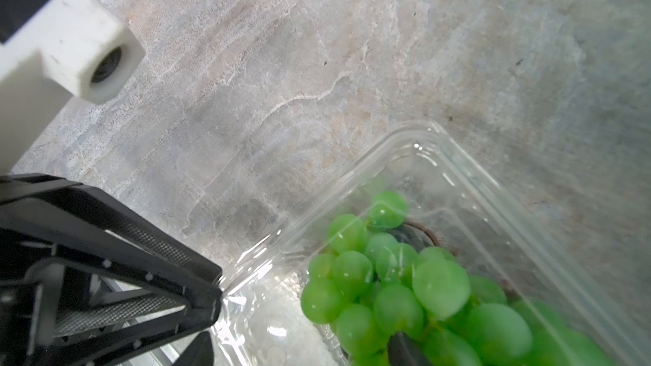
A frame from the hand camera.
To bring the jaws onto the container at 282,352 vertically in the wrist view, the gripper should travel eight centimetres down.
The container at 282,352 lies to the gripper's left.
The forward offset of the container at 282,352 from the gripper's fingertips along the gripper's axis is six centimetres.
